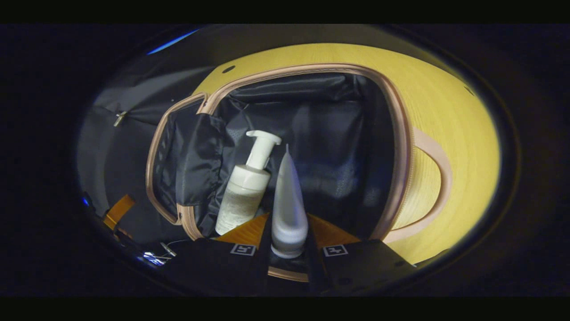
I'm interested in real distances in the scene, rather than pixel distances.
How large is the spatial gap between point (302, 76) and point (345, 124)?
3.38 inches

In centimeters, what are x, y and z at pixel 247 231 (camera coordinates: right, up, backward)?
(-2.9, -5.9, -9.6)

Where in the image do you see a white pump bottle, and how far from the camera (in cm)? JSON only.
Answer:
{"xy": [244, 195], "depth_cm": 15.2}

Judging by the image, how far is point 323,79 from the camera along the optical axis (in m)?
0.132

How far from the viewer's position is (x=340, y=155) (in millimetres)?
151

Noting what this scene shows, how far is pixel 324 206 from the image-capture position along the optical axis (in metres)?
0.150

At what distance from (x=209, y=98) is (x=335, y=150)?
0.209 m

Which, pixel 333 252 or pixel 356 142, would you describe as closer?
pixel 333 252

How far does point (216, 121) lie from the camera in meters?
0.185

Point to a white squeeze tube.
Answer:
(288, 200)

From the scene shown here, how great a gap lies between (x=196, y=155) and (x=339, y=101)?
20.7 centimetres

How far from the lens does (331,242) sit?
7.9cm

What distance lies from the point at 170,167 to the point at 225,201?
192mm

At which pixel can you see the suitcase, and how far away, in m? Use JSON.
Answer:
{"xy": [312, 133], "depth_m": 0.166}

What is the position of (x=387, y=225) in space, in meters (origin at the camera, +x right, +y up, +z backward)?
(0.071, -0.049, -0.071)

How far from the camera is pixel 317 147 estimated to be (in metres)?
0.162

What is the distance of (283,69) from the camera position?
14.8cm

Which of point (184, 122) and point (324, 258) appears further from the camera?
point (184, 122)

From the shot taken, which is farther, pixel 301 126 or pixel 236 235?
pixel 301 126

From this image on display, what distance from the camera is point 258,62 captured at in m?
0.266
